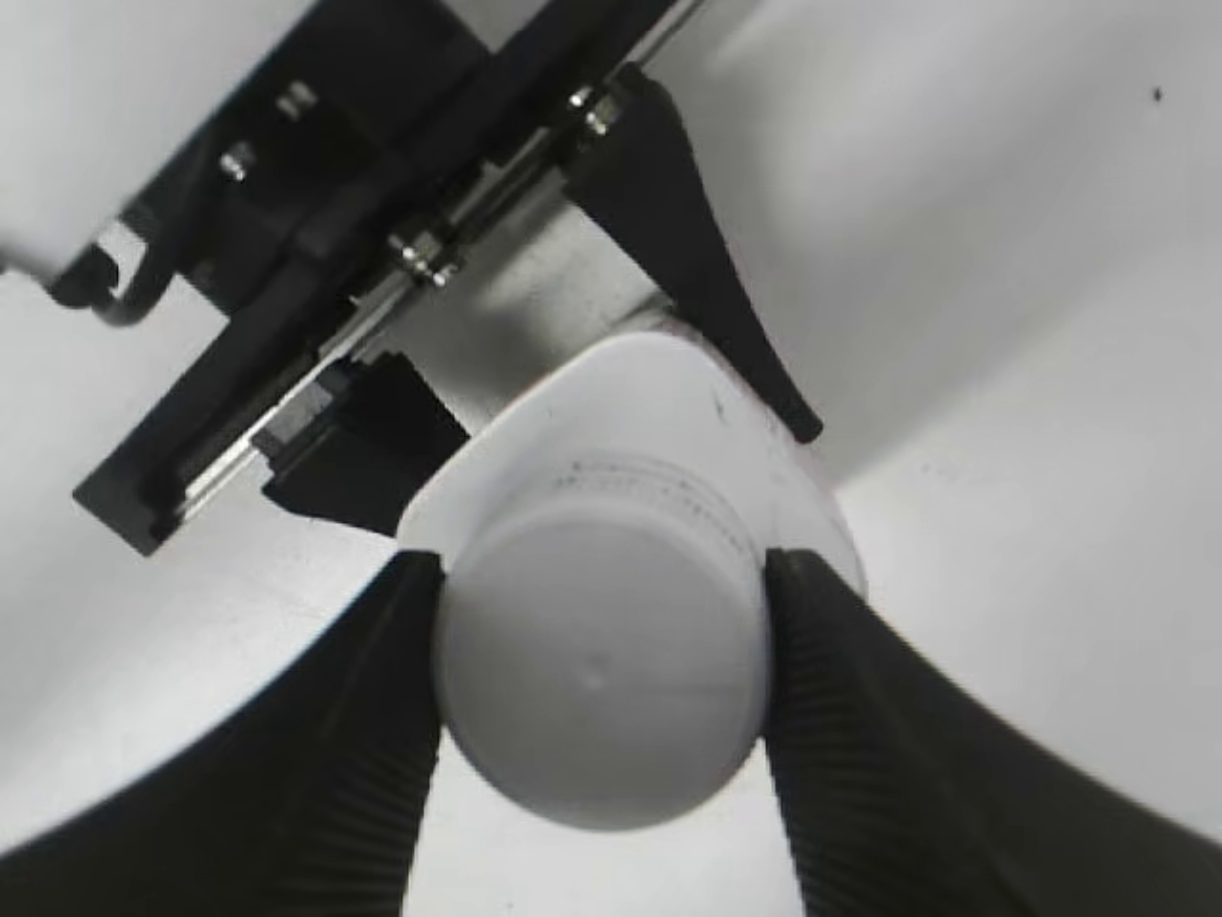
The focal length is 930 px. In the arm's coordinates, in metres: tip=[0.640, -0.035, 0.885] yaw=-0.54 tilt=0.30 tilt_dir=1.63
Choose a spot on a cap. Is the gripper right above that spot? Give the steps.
Cap: pixel (602, 660)
Going straight down, the gripper lands at: (606, 619)
Offset right in the picture: about 0.004 m
Offset up in the picture: about 0.006 m, ignoring height (the point only appears below the landing spot because of the viewpoint)
Picture right, in the arm's axes = (cos(yaw), sin(yaw)) = (cos(-0.54), sin(-0.54)) = (0.858, -0.514)
Picture up, in the arm's axes = (-sin(yaw), cos(yaw)) = (0.514, 0.858)
Move = offset right * picture right + offset up * picture up = 0.004 * (0.858, -0.514) + 0.006 * (0.514, 0.858) = (0.007, 0.003) m
New position = tip + move = (0.640, -0.035) + (0.007, 0.003) = (0.647, -0.032) m
Length of the move = sqrt(0.007^2 + 0.003^2) = 0.008 m
Lined up (within 0.02 m)? 0.008 < 0.02, so yes
